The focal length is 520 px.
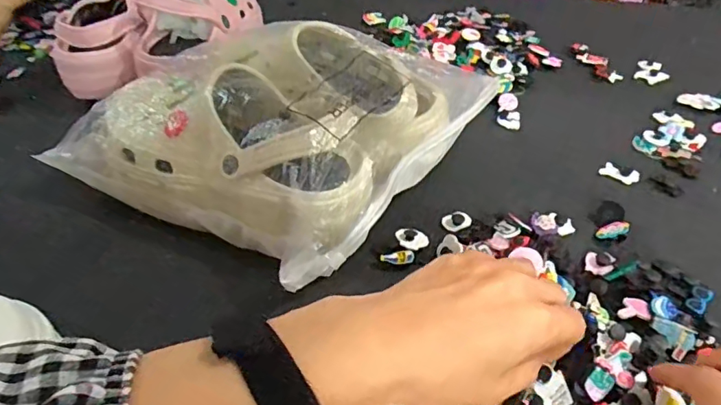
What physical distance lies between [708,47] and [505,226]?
0.455 metres

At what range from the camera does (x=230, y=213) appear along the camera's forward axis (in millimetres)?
437

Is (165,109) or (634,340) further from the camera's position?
(165,109)

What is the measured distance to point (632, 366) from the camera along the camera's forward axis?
1.107 ft

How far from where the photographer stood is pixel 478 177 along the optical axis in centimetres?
51.1

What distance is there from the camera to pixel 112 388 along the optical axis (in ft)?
0.659

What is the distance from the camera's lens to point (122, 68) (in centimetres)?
59.4

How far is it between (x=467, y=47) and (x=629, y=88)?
7.95 inches

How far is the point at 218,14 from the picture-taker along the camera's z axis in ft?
2.009

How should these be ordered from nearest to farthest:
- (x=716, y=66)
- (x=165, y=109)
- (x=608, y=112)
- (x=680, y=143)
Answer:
(x=165, y=109), (x=680, y=143), (x=608, y=112), (x=716, y=66)

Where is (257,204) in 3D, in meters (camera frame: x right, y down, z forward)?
(-0.080, 0.002, 0.414)

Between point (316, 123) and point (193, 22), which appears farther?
point (193, 22)

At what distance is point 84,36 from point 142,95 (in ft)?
0.541

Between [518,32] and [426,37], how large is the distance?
0.424 feet

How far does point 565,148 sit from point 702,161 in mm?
129

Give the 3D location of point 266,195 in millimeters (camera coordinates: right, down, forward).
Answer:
(-72, -5, 406)

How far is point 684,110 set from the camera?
560 millimetres

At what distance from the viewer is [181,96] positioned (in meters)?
0.458

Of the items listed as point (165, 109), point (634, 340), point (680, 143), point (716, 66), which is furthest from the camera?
point (716, 66)

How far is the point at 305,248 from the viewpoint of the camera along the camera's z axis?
0.388 m

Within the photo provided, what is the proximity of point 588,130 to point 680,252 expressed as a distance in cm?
17.7

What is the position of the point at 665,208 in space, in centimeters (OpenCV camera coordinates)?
(27.4, 0.5, 45.7)

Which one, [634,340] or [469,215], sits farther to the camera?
[469,215]
